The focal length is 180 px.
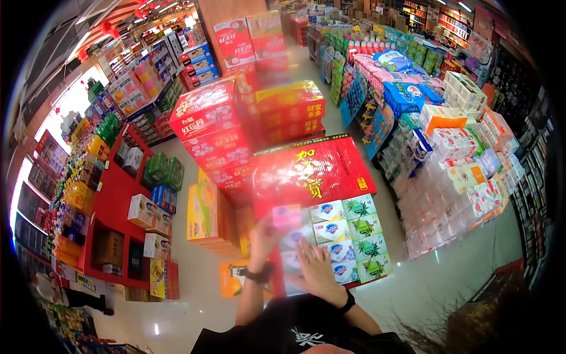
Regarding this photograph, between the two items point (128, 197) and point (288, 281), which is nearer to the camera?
point (288, 281)

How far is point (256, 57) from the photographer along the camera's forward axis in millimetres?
1240

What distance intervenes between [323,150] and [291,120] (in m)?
0.303

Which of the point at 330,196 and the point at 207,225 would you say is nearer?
the point at 330,196

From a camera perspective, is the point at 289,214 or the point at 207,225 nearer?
the point at 289,214

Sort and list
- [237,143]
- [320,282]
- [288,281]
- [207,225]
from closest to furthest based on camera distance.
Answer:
1. [320,282]
2. [288,281]
3. [237,143]
4. [207,225]

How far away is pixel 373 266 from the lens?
1.357 ft

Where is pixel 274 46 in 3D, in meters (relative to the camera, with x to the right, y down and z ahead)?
(-0.064, -1.034, 1.160)

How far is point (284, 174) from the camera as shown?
2.036 feet

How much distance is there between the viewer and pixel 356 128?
1.808m

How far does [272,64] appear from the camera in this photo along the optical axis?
1.310 metres

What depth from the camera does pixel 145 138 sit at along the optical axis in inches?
90.07

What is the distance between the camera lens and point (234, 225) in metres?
1.136

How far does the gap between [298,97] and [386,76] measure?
40.24 inches

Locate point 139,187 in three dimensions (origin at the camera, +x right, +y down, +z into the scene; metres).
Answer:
(-1.604, 0.115, 1.549)

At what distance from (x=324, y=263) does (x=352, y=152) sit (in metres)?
0.411

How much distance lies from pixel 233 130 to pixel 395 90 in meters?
1.305

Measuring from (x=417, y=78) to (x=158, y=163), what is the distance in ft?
9.430

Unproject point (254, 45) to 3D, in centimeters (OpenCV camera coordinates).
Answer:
(-23.1, -104.7, 115.2)

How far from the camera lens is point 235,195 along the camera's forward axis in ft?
3.573

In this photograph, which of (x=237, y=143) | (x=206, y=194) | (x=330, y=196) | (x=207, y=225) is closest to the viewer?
(x=330, y=196)

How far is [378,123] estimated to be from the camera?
1472 mm

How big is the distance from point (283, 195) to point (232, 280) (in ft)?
2.005
